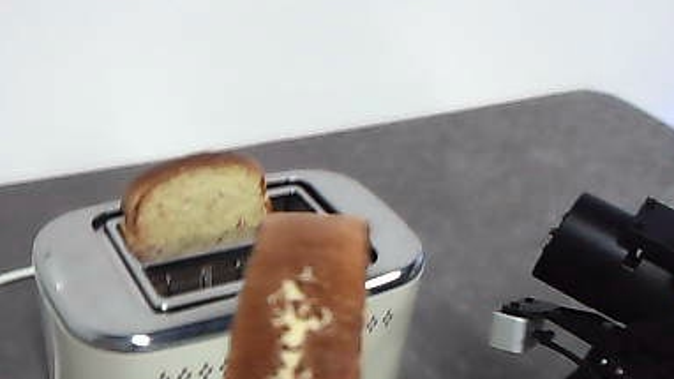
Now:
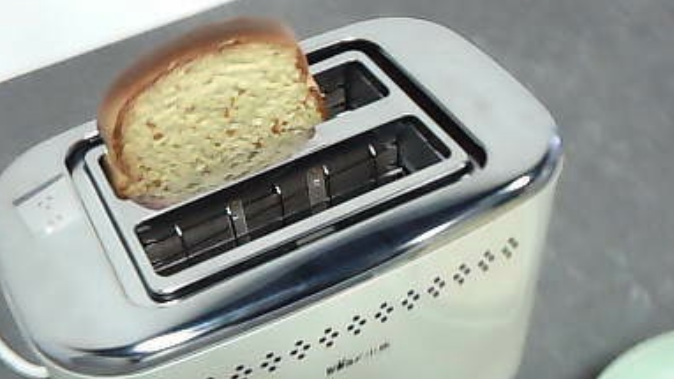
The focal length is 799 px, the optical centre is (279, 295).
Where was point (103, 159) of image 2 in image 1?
[119, 226]
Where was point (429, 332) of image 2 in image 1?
hidden
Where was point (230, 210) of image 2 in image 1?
[202, 272]
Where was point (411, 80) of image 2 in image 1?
[332, 207]
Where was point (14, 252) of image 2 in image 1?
[55, 275]
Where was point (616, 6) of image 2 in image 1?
[472, 202]
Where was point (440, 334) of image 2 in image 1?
hidden
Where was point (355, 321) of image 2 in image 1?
hidden
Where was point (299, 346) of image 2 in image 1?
hidden
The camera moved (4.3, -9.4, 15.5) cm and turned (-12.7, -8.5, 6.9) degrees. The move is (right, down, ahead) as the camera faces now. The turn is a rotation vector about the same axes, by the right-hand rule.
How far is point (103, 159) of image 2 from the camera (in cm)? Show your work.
In image 1: (119, 226)
Lens distortion: small
Without the rotation = (119, 226) rotated by (12.7, 8.5, -6.9) degrees = (218, 58)
Disparity in x = 218 - 103 = 115 px
Pixels from centre = 218 - 279 = -61 px
Depth = (focal length * move right - pixels from centre * move ahead) / disparity = (799 * 4.3 - (-61) * 15.5) / 115 = (3435.7 - (-945.5)) / 115 = 4381.2 / 115 = 38.1 cm
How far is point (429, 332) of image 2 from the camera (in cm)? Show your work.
In image 1: hidden, so can't triangulate
Depth by eye ~ 37.1 cm
